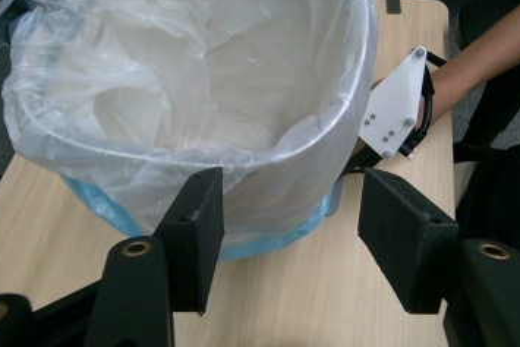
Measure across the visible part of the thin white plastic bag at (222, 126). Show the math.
Physical size ≈ 19.9 cm
Endpoints: (8, 126), (358, 126)
Size in pixels = 358 − 8 = 350 px
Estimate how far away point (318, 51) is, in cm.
26.5
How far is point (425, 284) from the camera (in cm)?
7.5
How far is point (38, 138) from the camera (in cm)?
17.2
